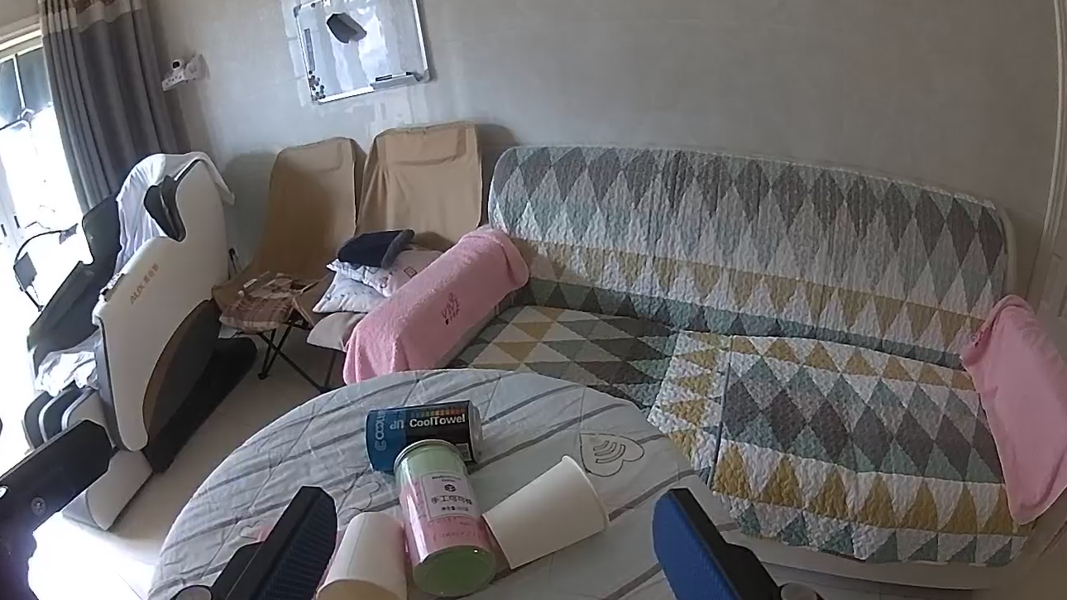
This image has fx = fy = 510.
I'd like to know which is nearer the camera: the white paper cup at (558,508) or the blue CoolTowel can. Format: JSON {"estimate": "white paper cup"}
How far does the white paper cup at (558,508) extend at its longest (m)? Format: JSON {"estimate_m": 0.090}
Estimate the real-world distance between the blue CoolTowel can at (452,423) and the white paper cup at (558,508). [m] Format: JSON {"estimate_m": 0.149}
